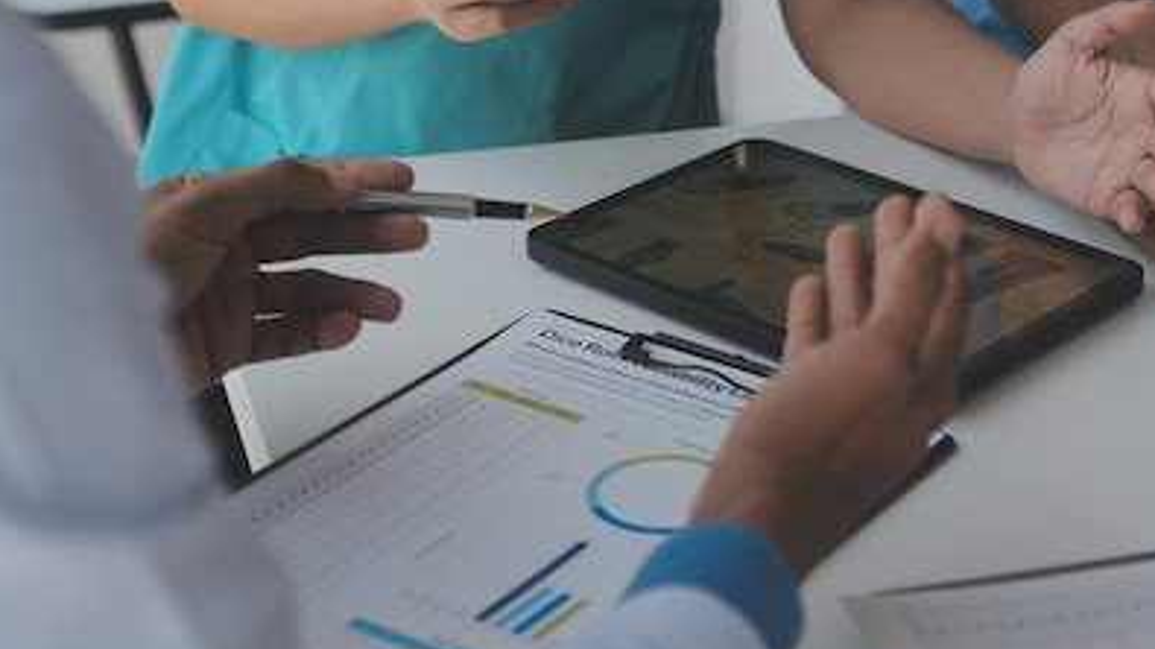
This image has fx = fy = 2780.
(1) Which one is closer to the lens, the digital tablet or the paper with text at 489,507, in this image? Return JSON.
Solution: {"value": "paper with text"}
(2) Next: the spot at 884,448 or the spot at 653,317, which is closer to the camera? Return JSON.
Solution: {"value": "spot at 884,448"}
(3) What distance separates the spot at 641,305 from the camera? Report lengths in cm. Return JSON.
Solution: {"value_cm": 114.2}
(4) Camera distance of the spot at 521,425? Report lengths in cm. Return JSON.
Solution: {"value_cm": 104.5}
